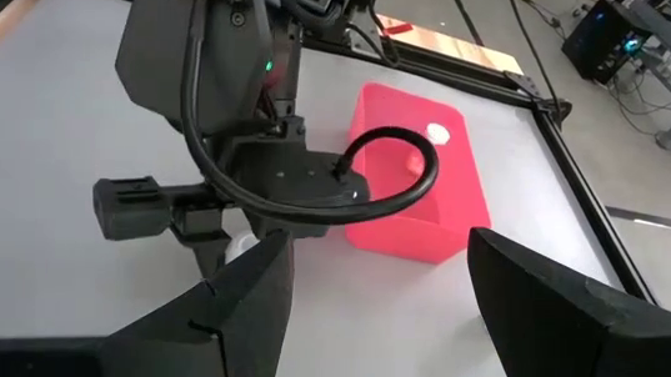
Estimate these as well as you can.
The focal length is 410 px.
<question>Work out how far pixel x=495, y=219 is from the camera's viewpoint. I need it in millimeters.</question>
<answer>About 473 millimeters from the camera.</answer>
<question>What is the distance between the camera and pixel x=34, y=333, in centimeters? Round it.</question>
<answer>27 centimeters from the camera.</answer>
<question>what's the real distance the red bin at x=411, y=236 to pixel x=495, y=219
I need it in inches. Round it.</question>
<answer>That's roughly 7 inches.</answer>
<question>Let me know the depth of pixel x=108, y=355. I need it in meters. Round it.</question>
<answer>Maybe 0.04 meters.</answer>
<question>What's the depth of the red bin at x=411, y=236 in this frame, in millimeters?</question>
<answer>359 millimeters, roughly.</answer>
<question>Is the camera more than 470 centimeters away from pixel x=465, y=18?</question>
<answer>Nope.</answer>
